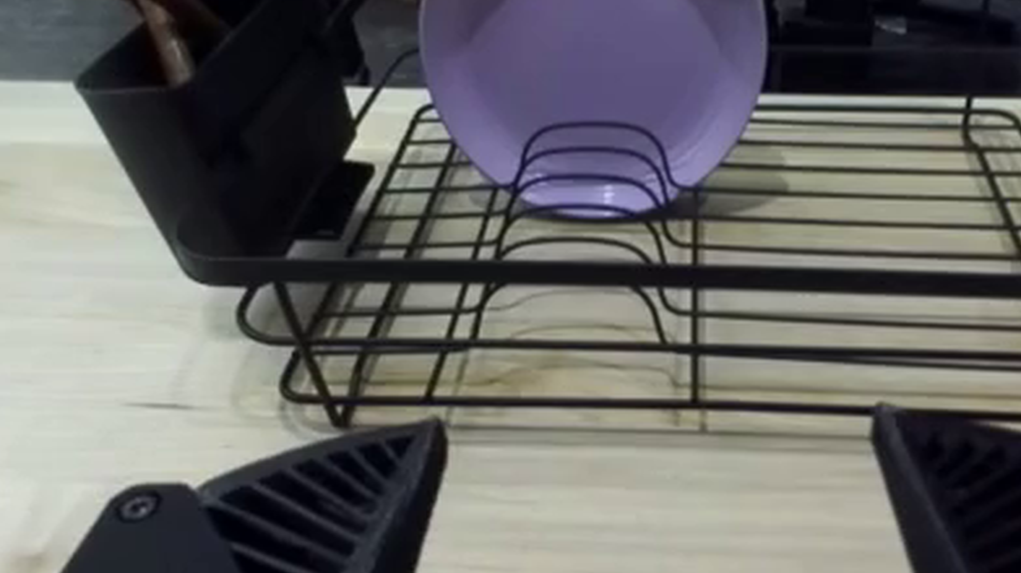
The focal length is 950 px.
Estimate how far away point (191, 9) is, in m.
0.42
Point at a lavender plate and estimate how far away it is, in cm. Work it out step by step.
Pixel: (592, 29)
Opposite edges: (420, 52), (767, 52)
Size in the image = 767 - 420 = 347 px
Physical size: about 17.3 cm
Distance from the camera = focal length * physical size / size in the image = 950 * 17.3 / 347 = 47.4 cm
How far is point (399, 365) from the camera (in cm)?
42.8
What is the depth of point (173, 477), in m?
0.38
